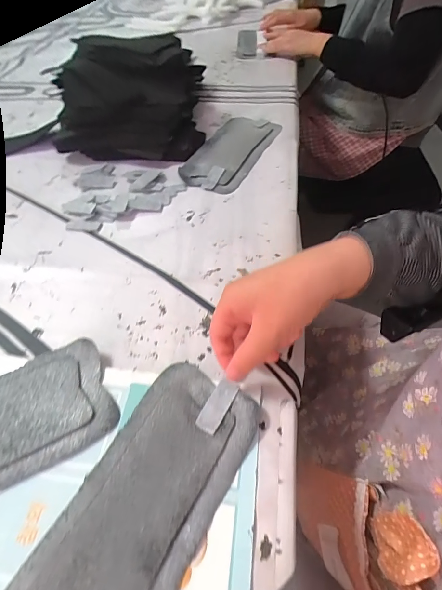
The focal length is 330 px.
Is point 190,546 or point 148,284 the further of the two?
point 148,284

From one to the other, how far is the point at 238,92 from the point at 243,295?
2.104 ft

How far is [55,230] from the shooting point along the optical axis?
453mm

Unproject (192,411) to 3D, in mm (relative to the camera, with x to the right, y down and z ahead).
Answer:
(-24, 99, 281)

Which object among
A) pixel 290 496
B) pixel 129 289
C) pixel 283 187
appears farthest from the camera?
pixel 283 187

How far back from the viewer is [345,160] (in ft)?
2.928

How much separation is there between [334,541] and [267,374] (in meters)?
0.198

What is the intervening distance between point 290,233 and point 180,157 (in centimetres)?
24.2

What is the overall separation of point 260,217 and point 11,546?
40.5 centimetres

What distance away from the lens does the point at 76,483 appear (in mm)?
253

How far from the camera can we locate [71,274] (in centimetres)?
40.6

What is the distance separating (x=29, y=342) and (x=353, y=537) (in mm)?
380

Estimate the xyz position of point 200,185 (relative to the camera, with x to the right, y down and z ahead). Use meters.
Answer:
(-0.032, -0.167, 0.504)

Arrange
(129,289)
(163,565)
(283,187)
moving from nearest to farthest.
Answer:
(163,565), (129,289), (283,187)

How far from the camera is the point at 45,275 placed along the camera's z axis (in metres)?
0.403

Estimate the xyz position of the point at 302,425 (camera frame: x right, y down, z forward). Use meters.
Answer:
(0.118, 0.190, 0.482)

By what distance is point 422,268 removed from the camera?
0.895 feet

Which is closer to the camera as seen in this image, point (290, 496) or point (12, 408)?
point (290, 496)

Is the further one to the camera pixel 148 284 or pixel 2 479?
pixel 148 284

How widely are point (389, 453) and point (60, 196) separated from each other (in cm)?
52.5

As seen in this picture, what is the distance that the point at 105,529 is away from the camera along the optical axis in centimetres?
23.3

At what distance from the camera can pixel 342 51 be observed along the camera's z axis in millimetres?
773

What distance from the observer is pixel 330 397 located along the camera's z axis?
0.479 m
